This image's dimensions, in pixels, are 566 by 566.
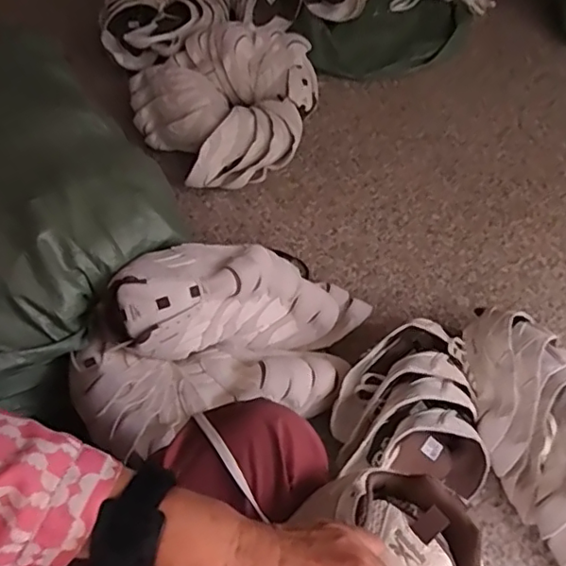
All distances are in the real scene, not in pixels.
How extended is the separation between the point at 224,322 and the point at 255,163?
42.8 centimetres

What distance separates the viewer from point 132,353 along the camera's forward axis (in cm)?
80.6

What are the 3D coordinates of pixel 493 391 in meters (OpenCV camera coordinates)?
(0.304, 0.157, 0.811)

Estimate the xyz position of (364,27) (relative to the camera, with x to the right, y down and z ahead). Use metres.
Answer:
(0.207, -0.651, 1.476)

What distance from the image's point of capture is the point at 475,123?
128.9 cm

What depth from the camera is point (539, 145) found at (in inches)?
49.47

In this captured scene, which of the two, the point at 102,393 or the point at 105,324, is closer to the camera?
the point at 102,393

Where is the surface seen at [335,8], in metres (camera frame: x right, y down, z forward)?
(0.136, -0.709, 1.493)

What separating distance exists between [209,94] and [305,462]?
37.30 inches

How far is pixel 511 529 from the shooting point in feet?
2.60

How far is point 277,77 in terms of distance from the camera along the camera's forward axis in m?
1.22

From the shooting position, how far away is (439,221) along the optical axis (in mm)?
1139

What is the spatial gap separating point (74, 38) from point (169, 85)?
0.29m

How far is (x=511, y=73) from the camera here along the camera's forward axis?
140.3 cm

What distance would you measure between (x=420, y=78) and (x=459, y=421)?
2.968ft

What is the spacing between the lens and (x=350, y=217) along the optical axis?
1.14m

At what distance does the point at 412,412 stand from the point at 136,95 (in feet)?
2.84

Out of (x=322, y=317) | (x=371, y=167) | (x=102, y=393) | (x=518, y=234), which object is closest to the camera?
(x=102, y=393)

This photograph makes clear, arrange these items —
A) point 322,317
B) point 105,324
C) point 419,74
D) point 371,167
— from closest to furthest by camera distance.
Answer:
point 105,324, point 322,317, point 371,167, point 419,74

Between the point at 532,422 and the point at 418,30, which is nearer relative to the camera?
the point at 532,422

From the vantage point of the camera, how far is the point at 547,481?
0.73 m

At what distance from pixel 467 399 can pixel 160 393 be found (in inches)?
17.09

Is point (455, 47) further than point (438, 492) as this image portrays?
Yes
